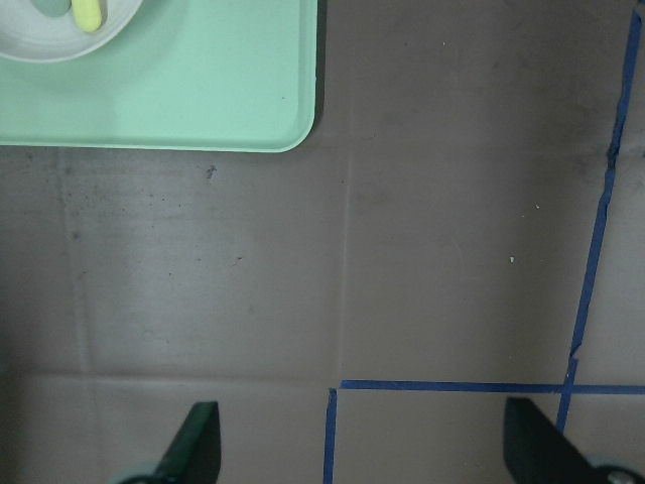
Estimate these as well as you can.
### The point at (122, 226) — depth? Use inches. Roughly is fine.
17 inches

### Which has more distance from the camera: the point at (534, 26) or the point at (604, 313)?
the point at (604, 313)

### What's the camera-distance offset of the point at (477, 436) beyond the point at (544, 23)? Use inches. Roughly is fine.
4 inches

### What's the spatial distance between the point at (122, 226) and the point at (604, 313)? Use inches. Roughly is fine.
18 inches

